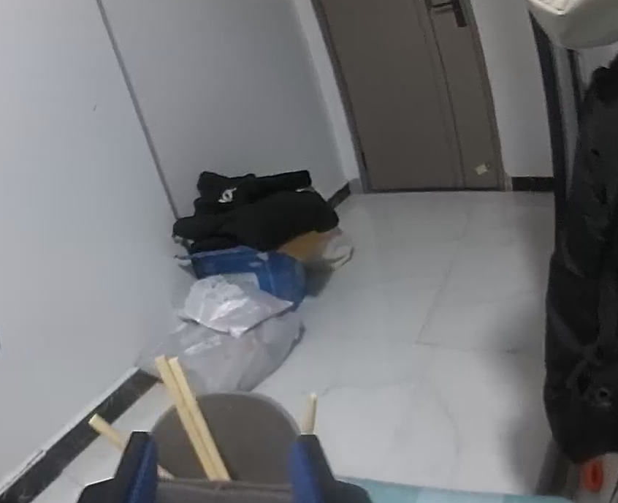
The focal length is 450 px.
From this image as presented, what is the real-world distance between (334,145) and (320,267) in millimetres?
1031

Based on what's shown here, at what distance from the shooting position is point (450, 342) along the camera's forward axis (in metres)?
1.206

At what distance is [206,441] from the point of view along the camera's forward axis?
235mm

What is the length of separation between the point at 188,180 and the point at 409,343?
899 mm

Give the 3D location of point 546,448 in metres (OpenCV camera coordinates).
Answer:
(0.518, 0.376, 0.785)

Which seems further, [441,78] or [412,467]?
[441,78]

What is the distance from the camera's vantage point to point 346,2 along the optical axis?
2201 millimetres

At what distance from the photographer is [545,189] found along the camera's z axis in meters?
2.176

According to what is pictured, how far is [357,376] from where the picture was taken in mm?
1155

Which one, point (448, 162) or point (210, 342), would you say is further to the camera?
point (448, 162)

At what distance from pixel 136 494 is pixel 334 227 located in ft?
5.289

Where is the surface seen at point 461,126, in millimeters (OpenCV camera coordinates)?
(827, -685, 2266)

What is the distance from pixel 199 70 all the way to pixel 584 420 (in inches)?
63.24

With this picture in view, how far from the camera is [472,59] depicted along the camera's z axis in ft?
6.775

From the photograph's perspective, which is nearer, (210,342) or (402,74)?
(210,342)

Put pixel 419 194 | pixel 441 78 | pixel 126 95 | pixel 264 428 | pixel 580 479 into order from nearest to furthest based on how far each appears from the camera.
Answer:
1. pixel 264 428
2. pixel 580 479
3. pixel 126 95
4. pixel 441 78
5. pixel 419 194

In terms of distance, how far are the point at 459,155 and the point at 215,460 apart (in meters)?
2.378

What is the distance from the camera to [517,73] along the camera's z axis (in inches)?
78.22

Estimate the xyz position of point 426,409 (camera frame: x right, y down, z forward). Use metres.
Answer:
(0.284, 0.355, 0.985)

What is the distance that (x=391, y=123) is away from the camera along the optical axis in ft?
8.020

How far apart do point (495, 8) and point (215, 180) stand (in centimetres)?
164.4

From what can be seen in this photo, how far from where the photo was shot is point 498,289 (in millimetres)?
1401

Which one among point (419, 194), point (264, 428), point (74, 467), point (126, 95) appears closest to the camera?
point (264, 428)
